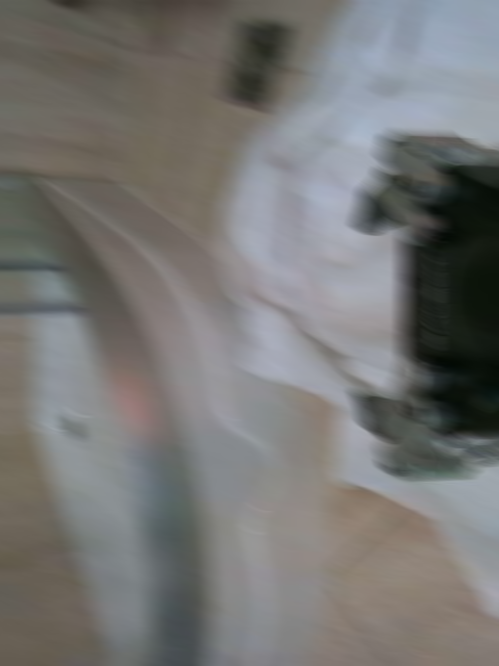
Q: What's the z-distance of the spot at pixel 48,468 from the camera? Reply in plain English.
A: Measured from the camera, the spot at pixel 48,468 is 103.1 cm away.
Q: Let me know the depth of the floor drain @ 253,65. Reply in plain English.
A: The floor drain @ 253,65 appears at a camera distance of 46.2 cm.
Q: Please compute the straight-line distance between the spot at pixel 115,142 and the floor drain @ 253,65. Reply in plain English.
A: The spot at pixel 115,142 and the floor drain @ 253,65 sit about 37.0 cm from each other.
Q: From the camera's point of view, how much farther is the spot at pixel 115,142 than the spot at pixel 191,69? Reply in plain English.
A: Taking the spot at pixel 191,69 as the reference, the spot at pixel 115,142 is farther away by 19.7 cm.
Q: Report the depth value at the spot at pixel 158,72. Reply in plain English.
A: Looking through the camera, the spot at pixel 158,72 is about 61.7 cm away.
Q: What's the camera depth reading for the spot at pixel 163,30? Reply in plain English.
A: Along the camera's viewing axis, the spot at pixel 163,30 is 59.2 cm out.
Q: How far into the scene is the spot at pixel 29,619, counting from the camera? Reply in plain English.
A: By my estimate, the spot at pixel 29,619 is 79.8 cm from the camera.
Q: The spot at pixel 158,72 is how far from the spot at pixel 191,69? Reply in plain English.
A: The real-world distance between the spot at pixel 191,69 and the spot at pixel 158,72 is approximately 9.7 cm.
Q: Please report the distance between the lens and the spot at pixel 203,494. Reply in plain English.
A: Looking through the camera, the spot at pixel 203,494 is about 42.0 cm away.
